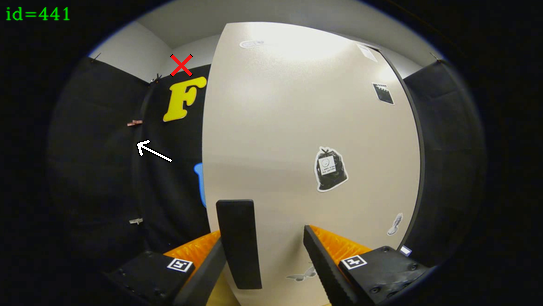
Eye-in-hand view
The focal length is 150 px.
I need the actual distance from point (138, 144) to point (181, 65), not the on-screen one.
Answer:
They're about 713 millimetres apart.
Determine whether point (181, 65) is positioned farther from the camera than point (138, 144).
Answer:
Yes
